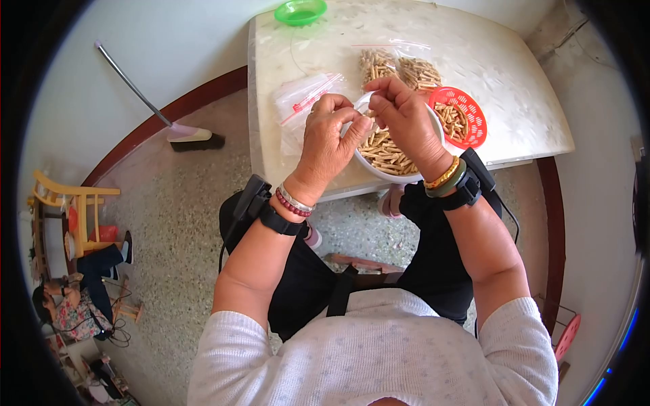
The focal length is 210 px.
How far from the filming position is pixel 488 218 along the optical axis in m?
0.22

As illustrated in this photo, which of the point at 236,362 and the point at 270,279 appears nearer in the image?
the point at 236,362

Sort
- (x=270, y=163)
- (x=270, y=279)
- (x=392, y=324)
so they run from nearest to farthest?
(x=392, y=324)
(x=270, y=279)
(x=270, y=163)

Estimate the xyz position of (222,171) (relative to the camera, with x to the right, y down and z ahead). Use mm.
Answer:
(-525, -174, 881)

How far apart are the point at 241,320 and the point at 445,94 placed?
1.991 ft

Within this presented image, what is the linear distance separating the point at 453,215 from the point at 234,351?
0.33 meters

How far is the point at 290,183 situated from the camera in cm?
27.6

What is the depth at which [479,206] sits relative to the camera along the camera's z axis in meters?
0.22

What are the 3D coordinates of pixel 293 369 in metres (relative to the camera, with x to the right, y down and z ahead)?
(-0.043, 0.172, 0.171)

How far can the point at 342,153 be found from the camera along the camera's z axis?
249mm

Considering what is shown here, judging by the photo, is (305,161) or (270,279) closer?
(305,161)

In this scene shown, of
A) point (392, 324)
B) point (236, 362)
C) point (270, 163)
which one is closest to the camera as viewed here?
point (236, 362)

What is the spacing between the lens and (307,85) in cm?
41.9

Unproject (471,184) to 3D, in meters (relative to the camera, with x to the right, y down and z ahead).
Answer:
(0.177, -0.031, 0.223)

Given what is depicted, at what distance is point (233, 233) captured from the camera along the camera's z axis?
0.974ft

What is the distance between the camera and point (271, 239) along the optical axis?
0.910 ft

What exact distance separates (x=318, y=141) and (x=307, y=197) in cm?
7.6

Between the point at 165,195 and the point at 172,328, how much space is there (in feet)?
2.68

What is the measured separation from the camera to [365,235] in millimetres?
854

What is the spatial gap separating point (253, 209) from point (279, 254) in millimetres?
77

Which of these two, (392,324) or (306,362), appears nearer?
(306,362)

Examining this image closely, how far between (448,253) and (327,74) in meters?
0.47

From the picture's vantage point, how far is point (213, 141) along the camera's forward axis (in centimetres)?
86.6
